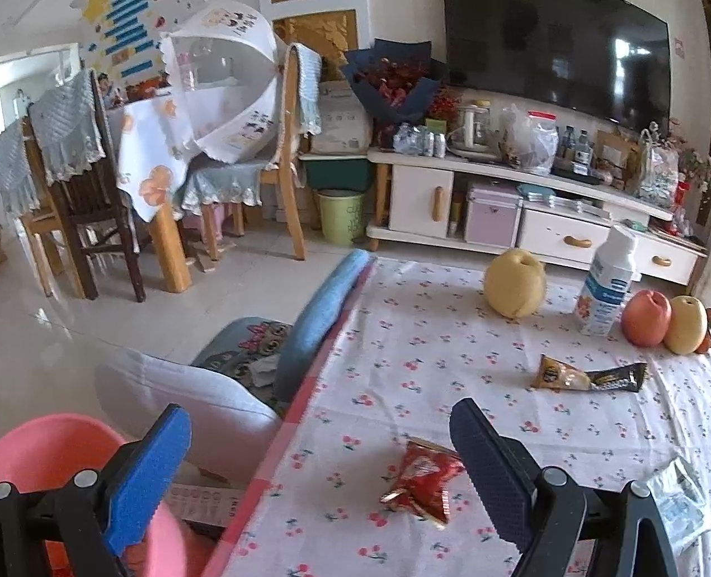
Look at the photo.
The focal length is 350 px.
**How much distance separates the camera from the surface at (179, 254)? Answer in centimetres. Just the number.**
121.3

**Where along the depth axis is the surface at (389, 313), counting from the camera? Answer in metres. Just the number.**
0.391

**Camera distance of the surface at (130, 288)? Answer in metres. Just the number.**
1.299

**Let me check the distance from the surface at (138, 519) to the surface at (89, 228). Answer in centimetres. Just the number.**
161.8

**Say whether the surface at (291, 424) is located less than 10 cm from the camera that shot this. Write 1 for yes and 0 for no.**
0

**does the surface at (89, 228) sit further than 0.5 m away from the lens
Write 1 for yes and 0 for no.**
1

